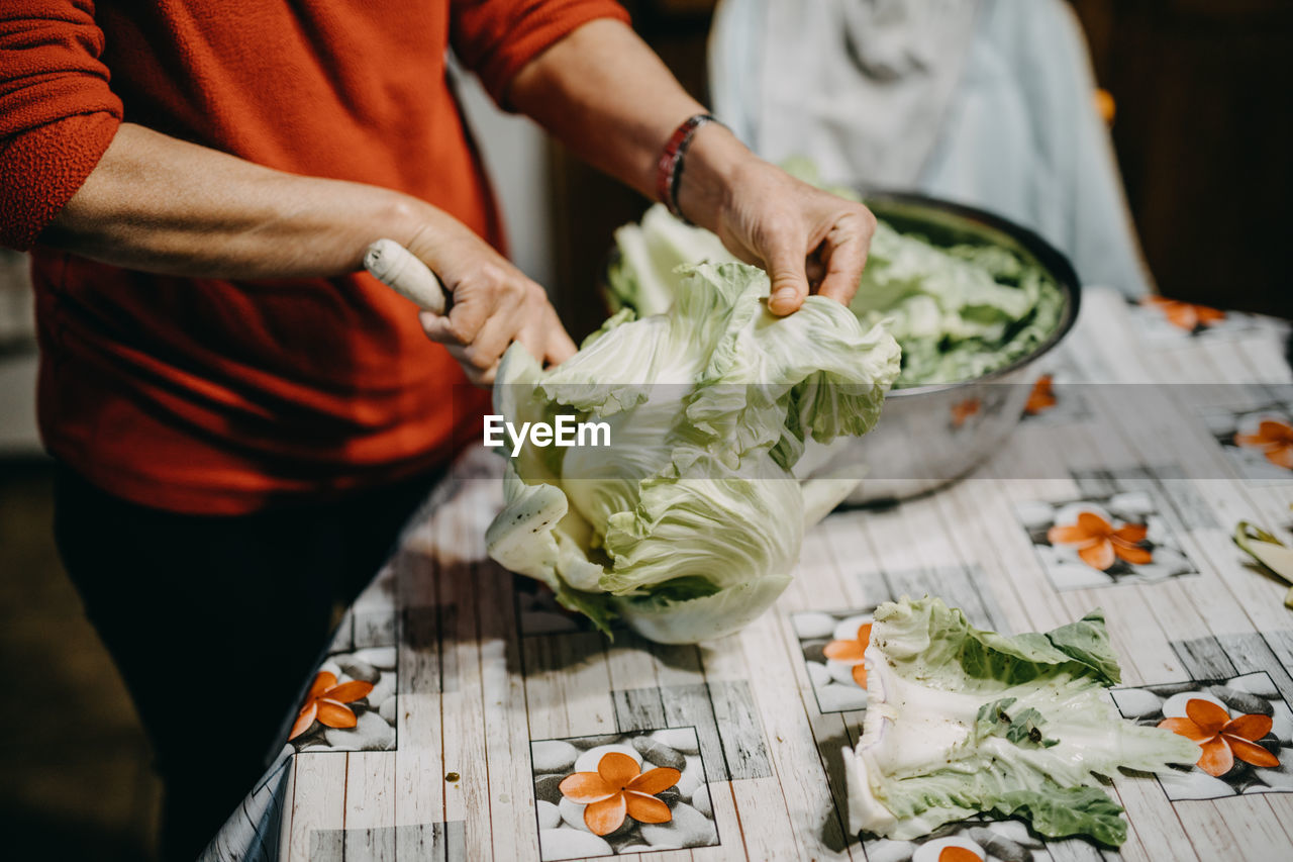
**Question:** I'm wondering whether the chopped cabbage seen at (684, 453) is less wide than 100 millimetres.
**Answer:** Nope.

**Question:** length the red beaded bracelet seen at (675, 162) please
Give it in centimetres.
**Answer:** About 6.5 centimetres.

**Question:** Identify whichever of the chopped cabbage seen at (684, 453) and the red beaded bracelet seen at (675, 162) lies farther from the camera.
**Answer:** The red beaded bracelet.

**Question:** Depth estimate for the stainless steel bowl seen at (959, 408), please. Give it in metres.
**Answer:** About 0.847 metres.

